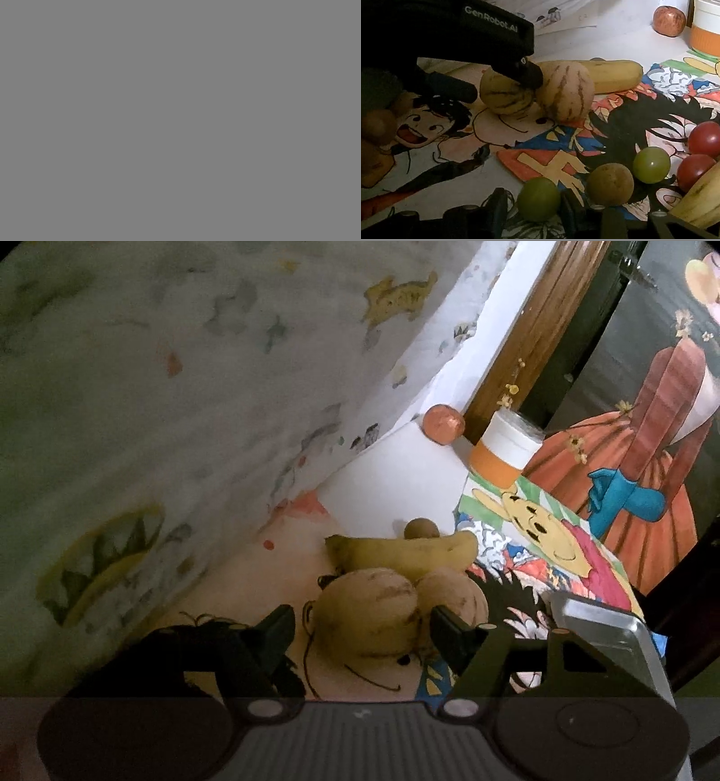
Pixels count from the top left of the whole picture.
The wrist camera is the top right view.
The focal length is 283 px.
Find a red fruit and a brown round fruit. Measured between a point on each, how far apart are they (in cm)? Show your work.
Red fruit: pixel (669, 20), depth ≈ 45.6 cm
Brown round fruit: pixel (610, 183), depth ≈ 15.8 cm
Offset across the image ≈ 31.2 cm
Depth offset = 45.6 − 15.8 = 29.8 cm
Total distance = √(offset across the image² + depth offset²) = √(31.2² + 29.8²) = 43.1 cm
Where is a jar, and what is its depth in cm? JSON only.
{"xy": [714, 30], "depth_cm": 37.5}
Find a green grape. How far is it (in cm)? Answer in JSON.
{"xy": [539, 199], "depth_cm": 13.3}
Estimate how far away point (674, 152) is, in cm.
20.9
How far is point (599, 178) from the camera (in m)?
0.162
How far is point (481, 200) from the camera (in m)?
0.169
